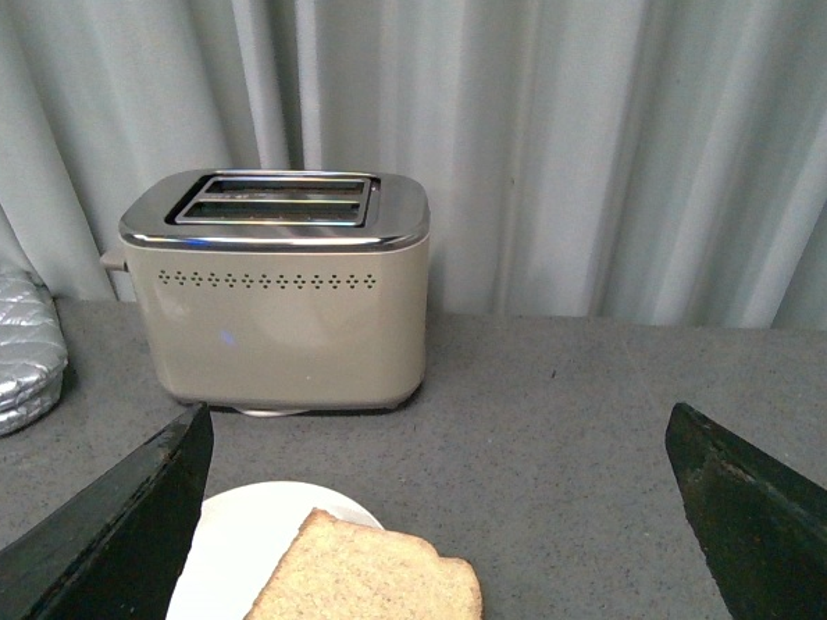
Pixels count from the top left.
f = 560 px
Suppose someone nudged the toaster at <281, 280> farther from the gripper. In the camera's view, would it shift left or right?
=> left
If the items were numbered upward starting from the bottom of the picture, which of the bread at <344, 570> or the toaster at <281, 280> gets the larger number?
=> the toaster
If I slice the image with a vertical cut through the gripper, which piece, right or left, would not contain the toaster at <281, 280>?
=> right
